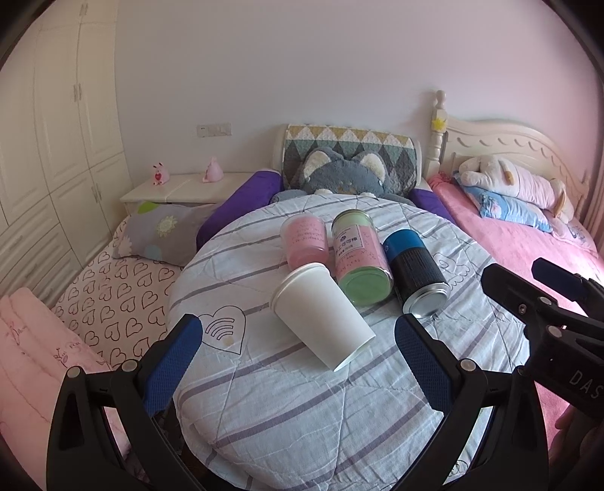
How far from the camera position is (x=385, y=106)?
3.234ft

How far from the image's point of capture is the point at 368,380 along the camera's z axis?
190 mm

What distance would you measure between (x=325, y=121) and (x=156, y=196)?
106.5 centimetres

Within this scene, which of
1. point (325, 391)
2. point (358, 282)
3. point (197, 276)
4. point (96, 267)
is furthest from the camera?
point (96, 267)

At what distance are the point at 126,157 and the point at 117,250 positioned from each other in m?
0.991

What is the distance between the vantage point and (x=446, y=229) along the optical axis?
0.409 meters

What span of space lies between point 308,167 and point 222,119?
26.84 inches

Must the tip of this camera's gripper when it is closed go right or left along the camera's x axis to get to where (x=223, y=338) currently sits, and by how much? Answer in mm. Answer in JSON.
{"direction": "left", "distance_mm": 78}

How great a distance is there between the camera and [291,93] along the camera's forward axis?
41.21 inches

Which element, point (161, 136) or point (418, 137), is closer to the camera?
point (418, 137)

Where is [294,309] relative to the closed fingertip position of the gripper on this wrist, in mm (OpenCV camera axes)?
(-2, 20, 75)

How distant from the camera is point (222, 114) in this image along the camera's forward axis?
117.6 centimetres

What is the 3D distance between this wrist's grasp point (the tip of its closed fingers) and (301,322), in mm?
77

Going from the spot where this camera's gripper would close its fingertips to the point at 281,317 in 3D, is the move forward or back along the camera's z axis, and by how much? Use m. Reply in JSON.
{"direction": "forward", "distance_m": 0.089}

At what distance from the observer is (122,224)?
1.131 meters

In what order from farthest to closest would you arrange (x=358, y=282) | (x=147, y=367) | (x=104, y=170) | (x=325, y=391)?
(x=104, y=170) > (x=358, y=282) > (x=325, y=391) > (x=147, y=367)

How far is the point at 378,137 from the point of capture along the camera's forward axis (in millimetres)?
1002

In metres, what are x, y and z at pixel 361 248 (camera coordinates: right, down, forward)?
(0.075, -0.001, 0.260)

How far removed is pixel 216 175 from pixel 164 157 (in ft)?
1.843

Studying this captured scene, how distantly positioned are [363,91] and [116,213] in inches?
77.42

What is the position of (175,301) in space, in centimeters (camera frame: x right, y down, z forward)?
(-16.0, 6.9, 27.2)

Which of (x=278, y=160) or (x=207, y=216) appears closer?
(x=207, y=216)

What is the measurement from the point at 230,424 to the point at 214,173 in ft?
4.315

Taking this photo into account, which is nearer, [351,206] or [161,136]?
[351,206]

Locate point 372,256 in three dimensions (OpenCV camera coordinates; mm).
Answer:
(85, 8, 250)

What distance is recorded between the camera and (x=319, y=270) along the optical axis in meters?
0.223

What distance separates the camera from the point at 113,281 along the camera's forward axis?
0.858 m
